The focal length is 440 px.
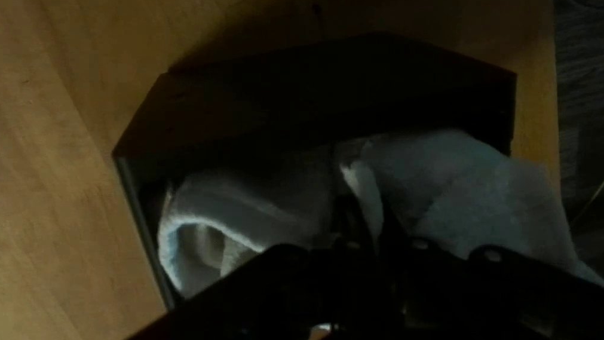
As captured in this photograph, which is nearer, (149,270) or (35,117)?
(35,117)

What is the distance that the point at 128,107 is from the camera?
0.261 m

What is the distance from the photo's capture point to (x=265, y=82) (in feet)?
0.671

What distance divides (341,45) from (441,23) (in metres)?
0.069

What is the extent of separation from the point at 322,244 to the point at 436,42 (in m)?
0.187

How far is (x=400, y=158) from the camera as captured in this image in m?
0.165

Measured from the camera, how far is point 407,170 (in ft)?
0.537

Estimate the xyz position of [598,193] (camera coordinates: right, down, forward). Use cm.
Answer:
(95.9, 7.7, 146.7)

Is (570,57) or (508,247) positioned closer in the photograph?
(508,247)

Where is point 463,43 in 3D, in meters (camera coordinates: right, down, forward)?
(0.101, -0.079, 0.279)

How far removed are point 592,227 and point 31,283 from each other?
5.567ft

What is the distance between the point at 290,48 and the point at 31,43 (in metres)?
0.147

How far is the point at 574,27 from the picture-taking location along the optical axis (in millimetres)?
1213

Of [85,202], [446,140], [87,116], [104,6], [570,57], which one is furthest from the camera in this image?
[570,57]

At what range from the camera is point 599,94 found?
4.305 ft

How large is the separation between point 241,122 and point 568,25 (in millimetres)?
1331

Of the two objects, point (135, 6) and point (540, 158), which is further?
point (540, 158)

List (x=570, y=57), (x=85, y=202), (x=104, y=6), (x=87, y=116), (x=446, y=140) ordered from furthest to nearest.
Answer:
(x=570, y=57) → (x=85, y=202) → (x=87, y=116) → (x=104, y=6) → (x=446, y=140)

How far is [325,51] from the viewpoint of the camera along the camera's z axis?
244 mm

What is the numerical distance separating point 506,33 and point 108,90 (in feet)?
0.812

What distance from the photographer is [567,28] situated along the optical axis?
3.970 ft

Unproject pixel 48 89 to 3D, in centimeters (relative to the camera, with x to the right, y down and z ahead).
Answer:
(-14.9, -4.7, 25.0)

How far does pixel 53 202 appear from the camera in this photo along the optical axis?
0.277m
